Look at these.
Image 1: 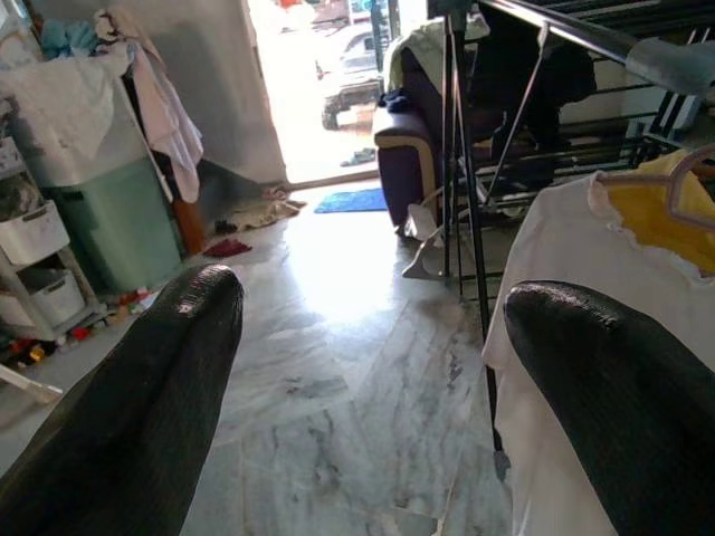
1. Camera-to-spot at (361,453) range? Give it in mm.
1009
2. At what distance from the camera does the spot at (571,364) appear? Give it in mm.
80
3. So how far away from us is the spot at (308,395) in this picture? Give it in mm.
1196
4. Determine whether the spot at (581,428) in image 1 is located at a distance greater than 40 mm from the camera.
yep
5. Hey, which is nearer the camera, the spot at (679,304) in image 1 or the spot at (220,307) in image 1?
spot at (220,307) in image 1
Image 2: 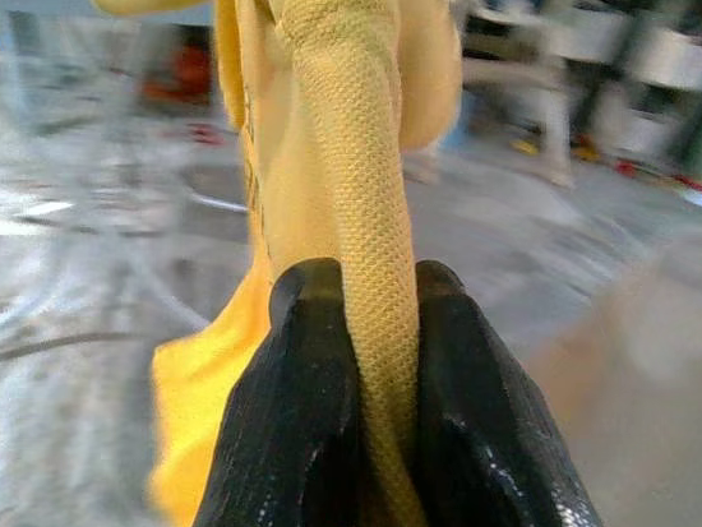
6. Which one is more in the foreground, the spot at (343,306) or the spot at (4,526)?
spot at (343,306)
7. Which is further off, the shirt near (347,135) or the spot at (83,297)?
spot at (83,297)
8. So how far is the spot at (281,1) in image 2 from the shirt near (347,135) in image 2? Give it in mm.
26
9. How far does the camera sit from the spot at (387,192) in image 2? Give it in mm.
69
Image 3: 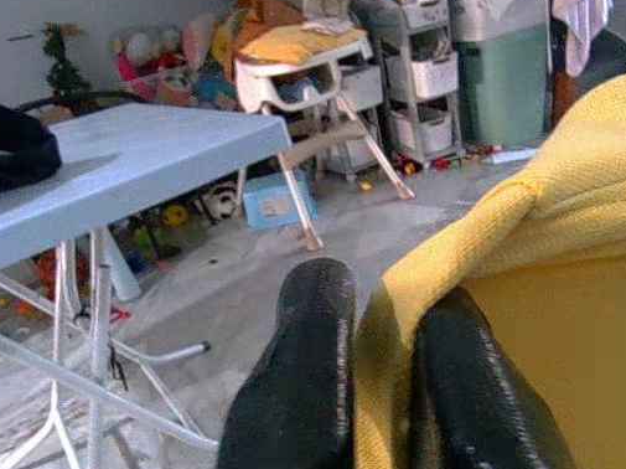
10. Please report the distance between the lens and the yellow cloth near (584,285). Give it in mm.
108
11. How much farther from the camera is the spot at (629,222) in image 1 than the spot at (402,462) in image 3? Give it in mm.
304
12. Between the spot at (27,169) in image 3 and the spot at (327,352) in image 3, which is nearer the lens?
spot at (327,352) in image 3
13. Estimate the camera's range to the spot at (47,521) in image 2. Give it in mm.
778
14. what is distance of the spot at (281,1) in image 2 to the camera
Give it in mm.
78
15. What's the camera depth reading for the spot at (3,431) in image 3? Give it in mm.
1304
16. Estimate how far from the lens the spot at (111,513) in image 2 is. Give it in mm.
797
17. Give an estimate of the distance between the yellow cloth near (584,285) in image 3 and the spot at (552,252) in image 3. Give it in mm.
26
